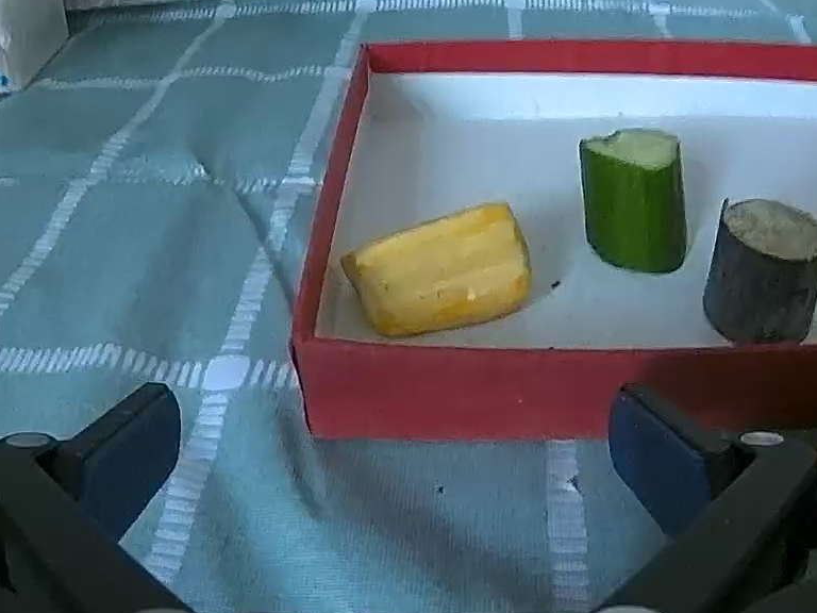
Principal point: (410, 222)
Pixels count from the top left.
how far is the yellow chunk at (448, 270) from the camera along each axis (x right, y forward, z up)? give three numbers in inches.
=> [0.5, 8.5, -0.7]
